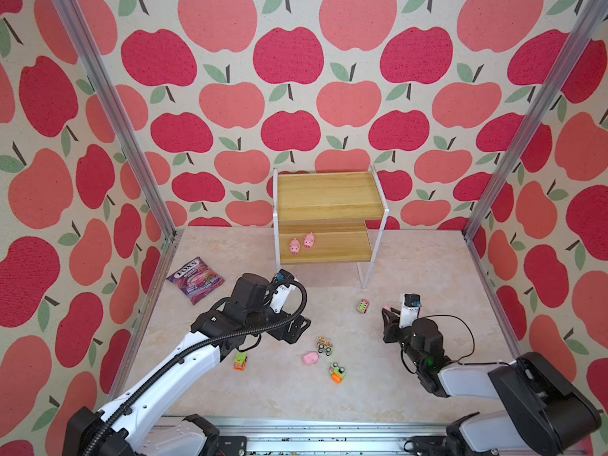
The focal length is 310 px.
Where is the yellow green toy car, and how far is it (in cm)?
(324, 345), 90.3 cm
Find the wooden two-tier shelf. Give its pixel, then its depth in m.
(320, 217), 0.807 m
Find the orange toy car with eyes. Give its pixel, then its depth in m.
(337, 372), 0.859 m
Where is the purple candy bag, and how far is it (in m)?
(197, 279), 1.047 m
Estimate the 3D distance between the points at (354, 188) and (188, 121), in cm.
53.8
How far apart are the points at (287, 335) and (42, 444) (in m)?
0.571
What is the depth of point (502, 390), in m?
0.484
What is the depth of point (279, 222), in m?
0.796
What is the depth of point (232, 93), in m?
0.886
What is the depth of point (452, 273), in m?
1.105
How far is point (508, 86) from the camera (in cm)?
86.6
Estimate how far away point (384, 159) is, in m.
1.052
